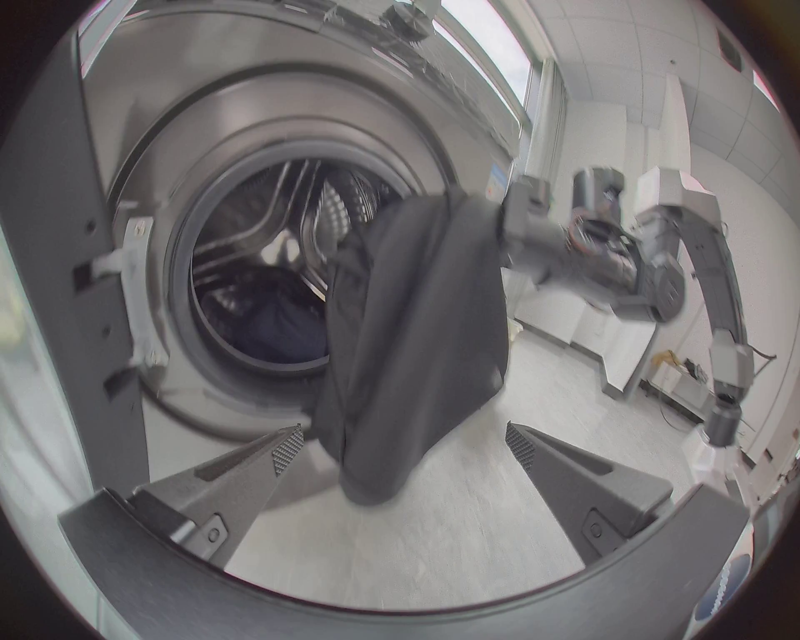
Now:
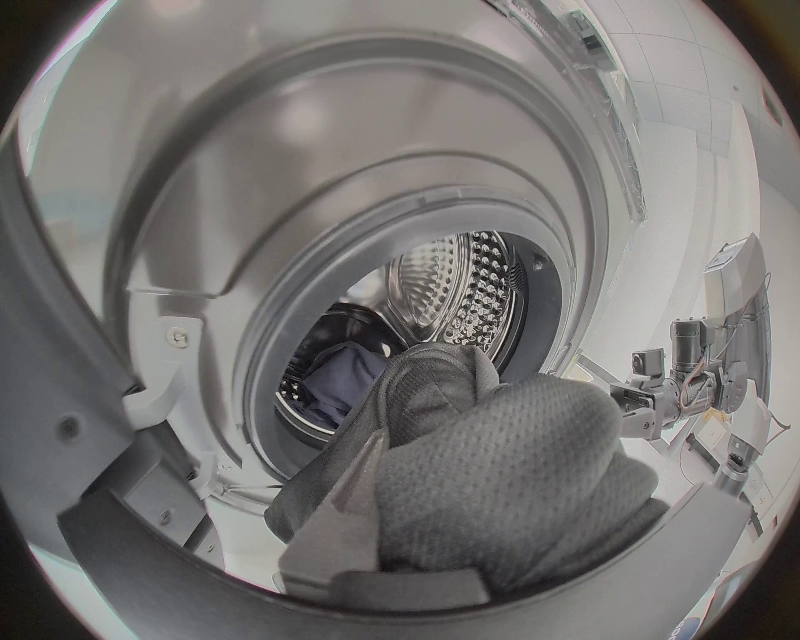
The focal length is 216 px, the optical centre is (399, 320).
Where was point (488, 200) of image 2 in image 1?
[310, 140]
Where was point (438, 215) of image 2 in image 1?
[276, 151]
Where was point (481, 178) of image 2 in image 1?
[306, 130]
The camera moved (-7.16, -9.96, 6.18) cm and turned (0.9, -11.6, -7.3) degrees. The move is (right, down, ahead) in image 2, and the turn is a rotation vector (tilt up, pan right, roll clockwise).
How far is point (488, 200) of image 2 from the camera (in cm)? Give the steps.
Same point in image 1: (310, 140)
Lens distortion: too large to triangulate
Depth by eye ≈ 9.9 cm
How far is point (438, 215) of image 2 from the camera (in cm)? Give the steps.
Same point in image 1: (276, 151)
Lens distortion: too large to triangulate
Depth by eye ≈ 9.2 cm
